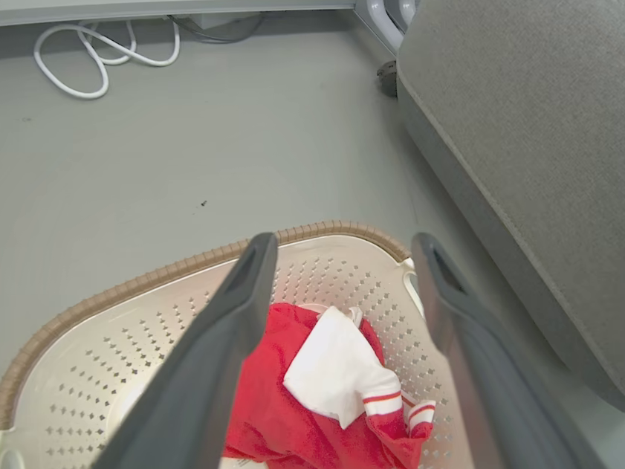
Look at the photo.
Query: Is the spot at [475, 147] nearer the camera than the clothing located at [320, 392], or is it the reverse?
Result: The clothing located at [320, 392]
